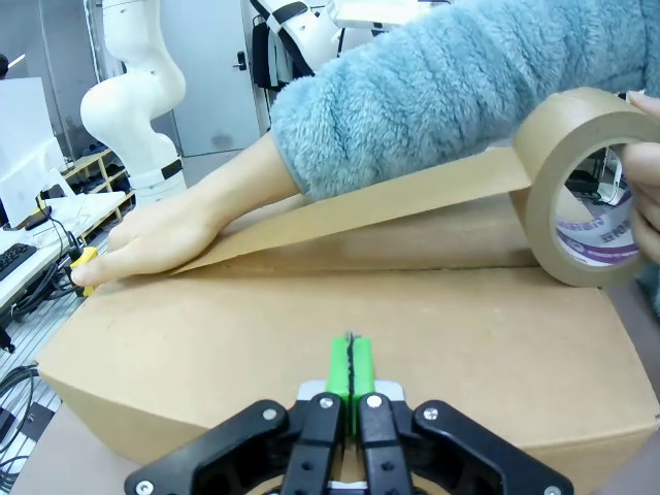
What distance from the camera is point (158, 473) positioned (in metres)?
0.07

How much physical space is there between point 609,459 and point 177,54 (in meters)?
4.38

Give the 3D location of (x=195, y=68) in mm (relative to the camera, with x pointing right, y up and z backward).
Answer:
(-1473, 2049, -3461)

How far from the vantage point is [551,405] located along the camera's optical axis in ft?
0.43

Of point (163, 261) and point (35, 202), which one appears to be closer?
point (163, 261)

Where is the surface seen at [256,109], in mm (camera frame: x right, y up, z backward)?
(-816, 1611, -3766)

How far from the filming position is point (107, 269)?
0.23m

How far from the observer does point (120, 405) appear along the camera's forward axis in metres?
0.16

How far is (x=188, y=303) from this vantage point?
216 millimetres

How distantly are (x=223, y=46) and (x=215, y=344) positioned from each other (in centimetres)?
400.8

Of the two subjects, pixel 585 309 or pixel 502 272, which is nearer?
pixel 585 309

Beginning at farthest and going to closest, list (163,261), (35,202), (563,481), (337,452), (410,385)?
(35,202) > (163,261) > (410,385) > (337,452) > (563,481)

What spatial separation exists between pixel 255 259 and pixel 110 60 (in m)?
3.89

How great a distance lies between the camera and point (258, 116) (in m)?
3.81

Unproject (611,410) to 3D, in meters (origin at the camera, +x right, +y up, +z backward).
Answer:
(0.125, -0.069, -0.119)

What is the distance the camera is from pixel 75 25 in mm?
2279

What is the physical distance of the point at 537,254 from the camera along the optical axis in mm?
179

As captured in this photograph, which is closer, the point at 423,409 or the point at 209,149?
the point at 423,409

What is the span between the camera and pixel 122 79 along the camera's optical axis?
20.42 inches

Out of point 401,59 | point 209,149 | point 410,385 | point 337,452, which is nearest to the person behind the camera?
point 337,452

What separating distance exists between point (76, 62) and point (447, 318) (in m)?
3.73

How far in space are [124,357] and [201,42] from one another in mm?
4097

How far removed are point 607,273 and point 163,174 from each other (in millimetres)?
703
